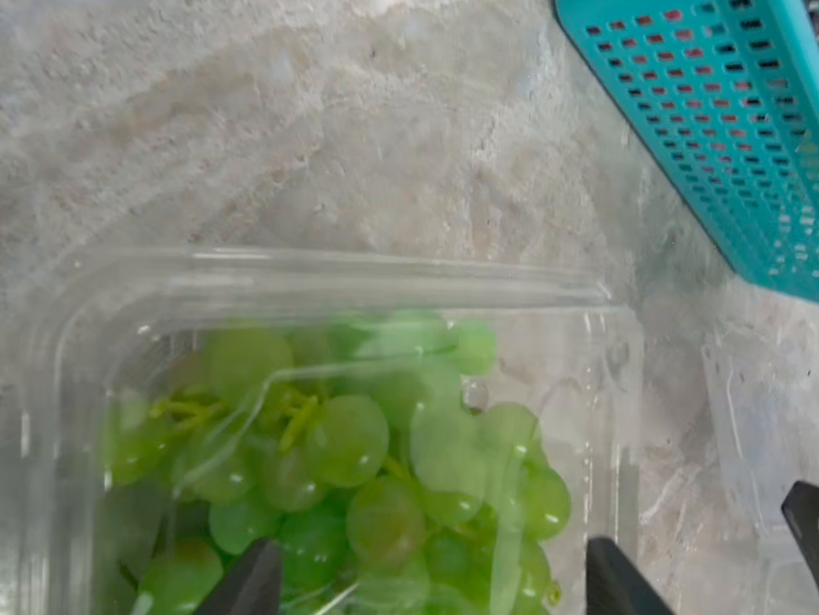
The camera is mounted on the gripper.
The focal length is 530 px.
Query: Which border of the image, right or left, is nearer to the container seen at 552,366?
Result: right
Query: Where would you grab the container seen at 552,366, its right or left side, to pull it in toward the middle of the image?
Result: left
